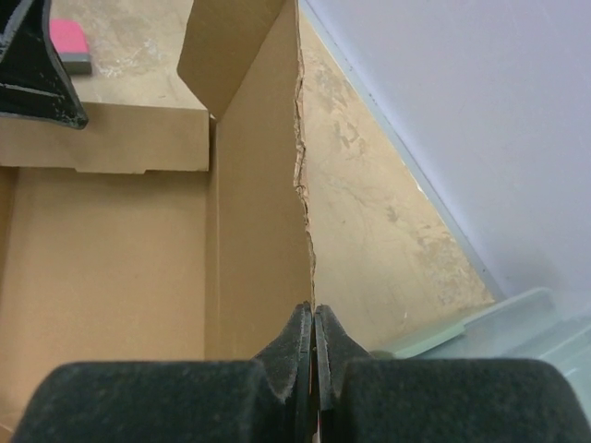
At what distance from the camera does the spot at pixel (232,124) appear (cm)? 34.2 cm.
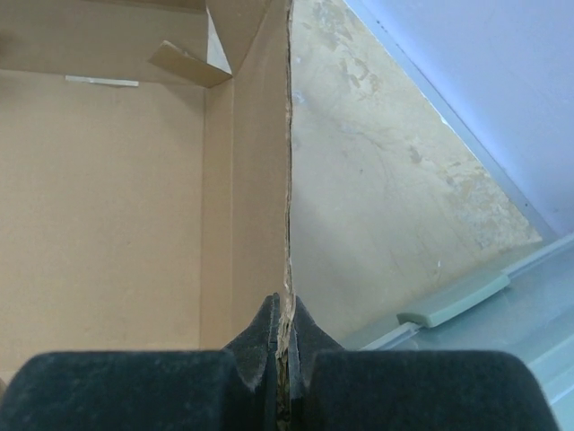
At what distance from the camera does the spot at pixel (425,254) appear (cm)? 46.6 cm.
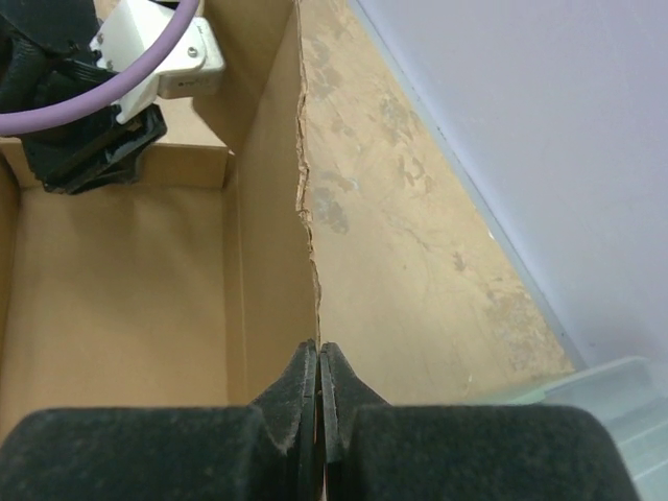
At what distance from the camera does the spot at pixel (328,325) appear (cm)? 47.0 cm.
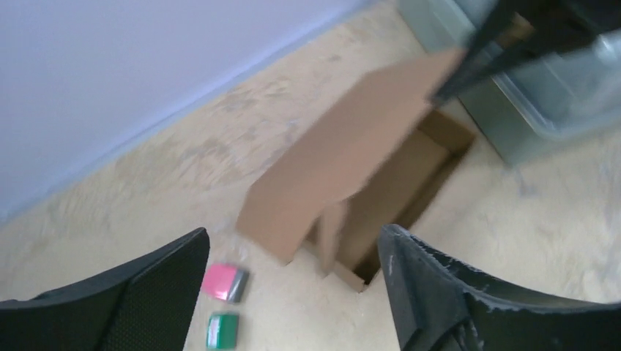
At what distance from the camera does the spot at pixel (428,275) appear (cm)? 9.7 cm.
